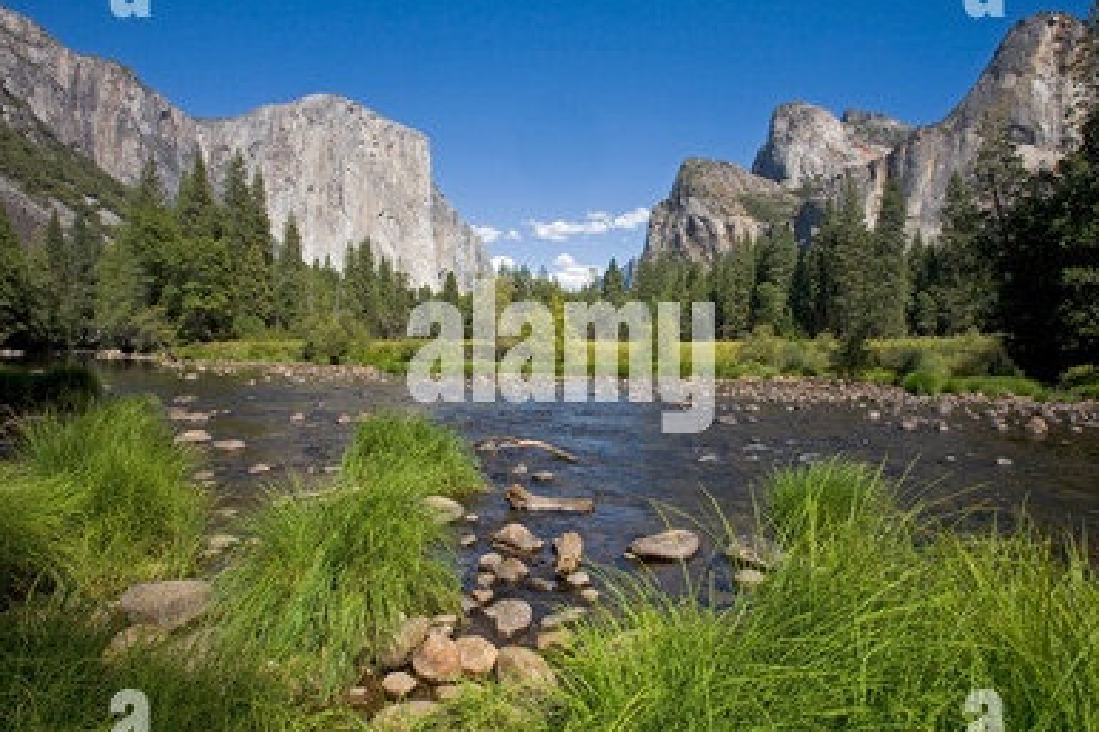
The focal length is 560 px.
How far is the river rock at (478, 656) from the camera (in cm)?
339.5
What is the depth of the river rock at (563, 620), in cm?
390.9
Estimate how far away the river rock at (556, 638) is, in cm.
357.8
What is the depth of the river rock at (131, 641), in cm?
286.7
